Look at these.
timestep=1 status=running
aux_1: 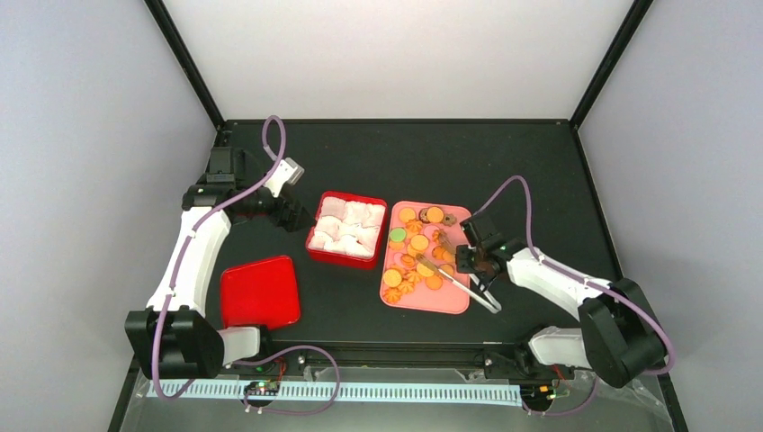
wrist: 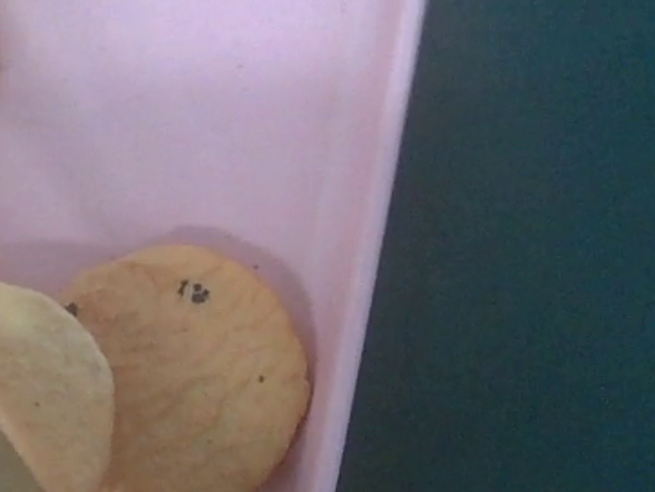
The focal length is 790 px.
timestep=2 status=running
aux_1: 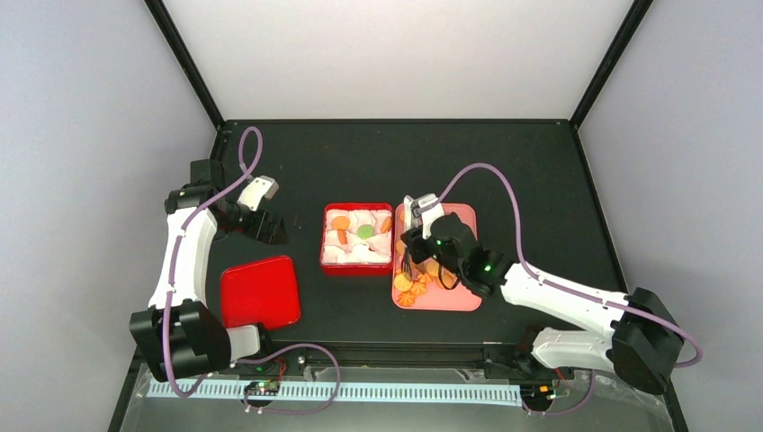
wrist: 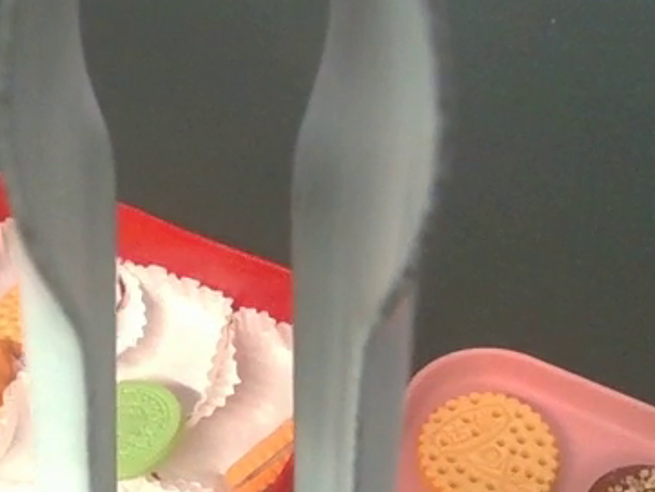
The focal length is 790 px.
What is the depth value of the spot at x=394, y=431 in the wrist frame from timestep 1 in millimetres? It's roughly 115 mm from the lens.
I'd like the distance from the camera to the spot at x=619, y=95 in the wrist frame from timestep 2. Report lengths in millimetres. 420 mm, roughly.
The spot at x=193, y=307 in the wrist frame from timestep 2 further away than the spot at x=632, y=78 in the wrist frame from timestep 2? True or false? False
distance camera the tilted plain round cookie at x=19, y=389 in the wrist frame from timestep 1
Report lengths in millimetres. It's about 93 mm away.
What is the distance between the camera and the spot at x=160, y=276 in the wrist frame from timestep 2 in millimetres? Depth: 321 mm.
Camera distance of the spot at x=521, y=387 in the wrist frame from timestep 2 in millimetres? Close to 303 mm.
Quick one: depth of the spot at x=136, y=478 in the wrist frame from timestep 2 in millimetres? That's 263 mm.
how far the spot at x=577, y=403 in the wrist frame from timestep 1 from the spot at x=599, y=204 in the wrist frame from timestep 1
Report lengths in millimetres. About 28 mm apart.
